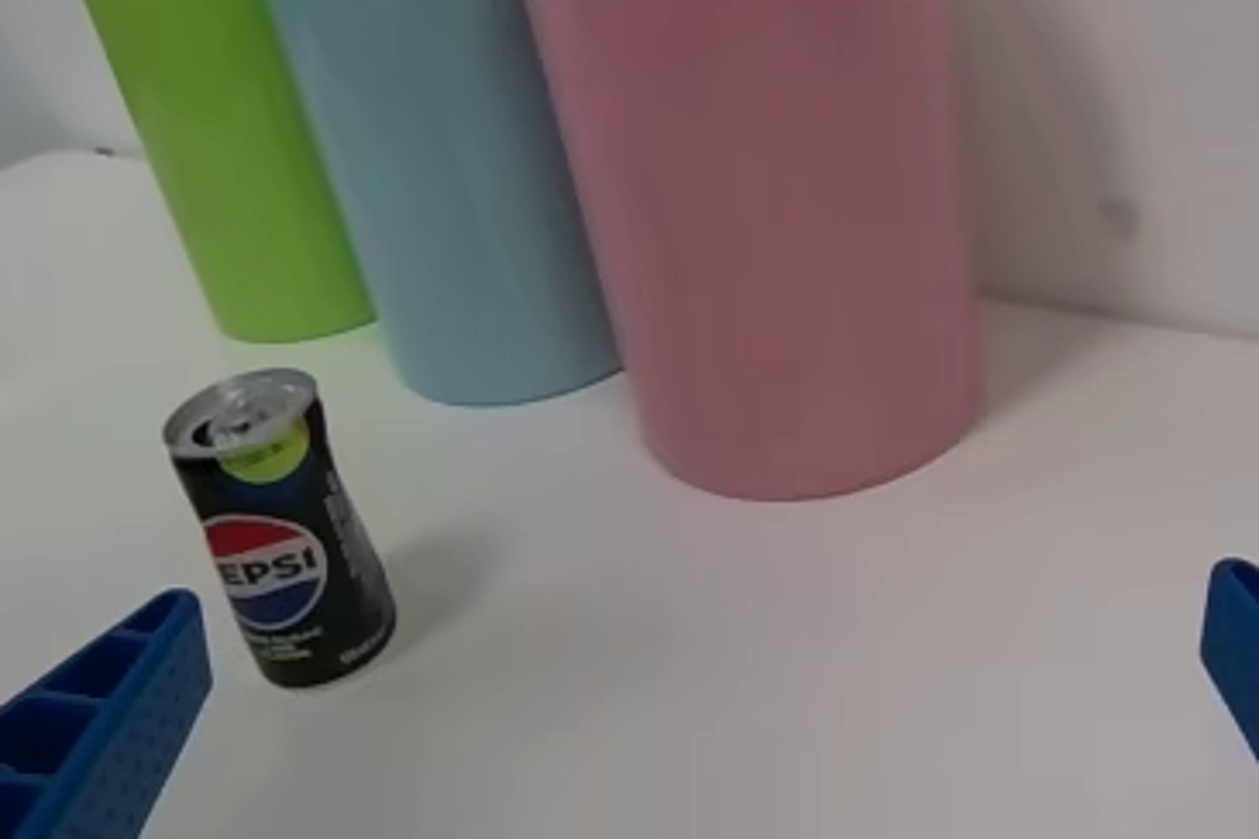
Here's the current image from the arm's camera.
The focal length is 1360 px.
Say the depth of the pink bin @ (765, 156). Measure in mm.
463 mm
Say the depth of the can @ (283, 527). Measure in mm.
447 mm
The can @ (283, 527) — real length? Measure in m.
0.113 m
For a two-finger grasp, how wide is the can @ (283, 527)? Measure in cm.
4.9 cm
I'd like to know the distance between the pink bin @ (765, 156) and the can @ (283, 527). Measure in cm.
20.3 cm
